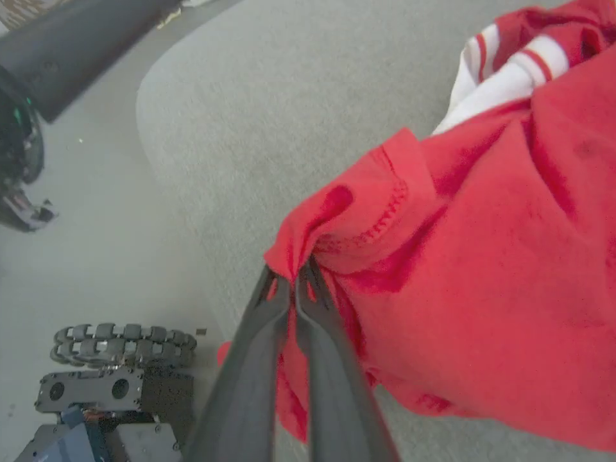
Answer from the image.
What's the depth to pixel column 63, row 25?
8.7 centimetres from the camera.
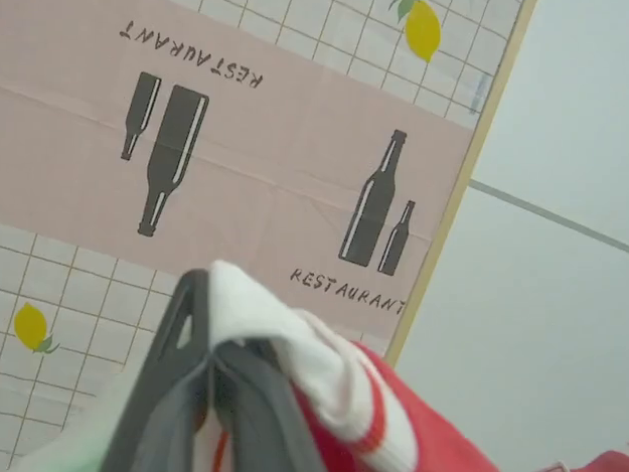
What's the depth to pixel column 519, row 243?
99.6 centimetres from the camera.
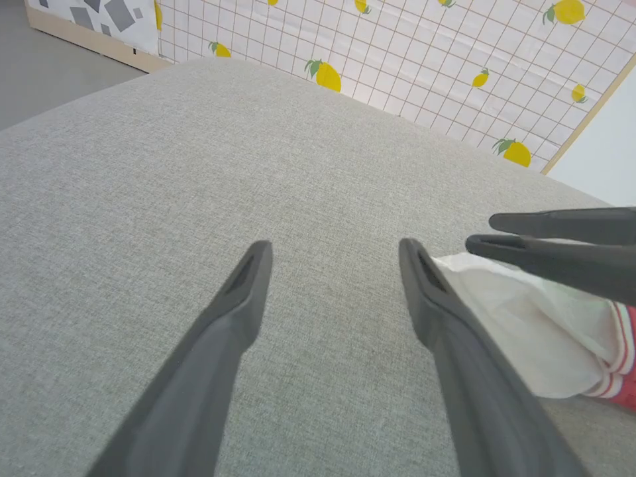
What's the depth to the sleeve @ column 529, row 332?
17.9 centimetres from the camera.
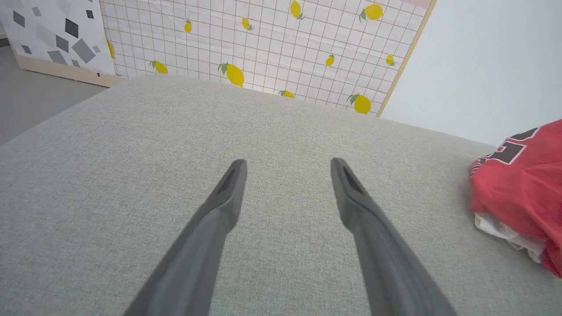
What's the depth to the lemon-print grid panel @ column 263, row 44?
85.7 centimetres from the camera.
